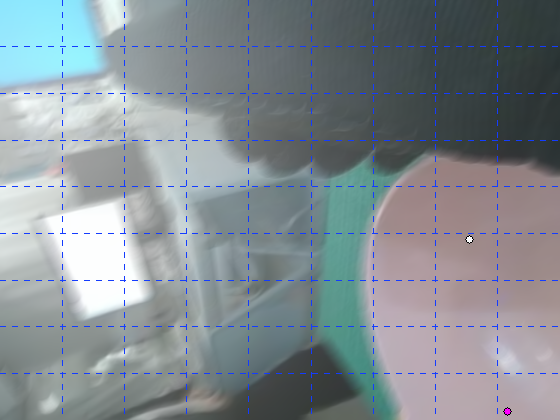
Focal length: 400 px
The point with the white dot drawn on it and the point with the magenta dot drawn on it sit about 84 mm from each other.
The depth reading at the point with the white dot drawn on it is 169 mm.
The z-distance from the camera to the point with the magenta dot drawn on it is 181 mm.
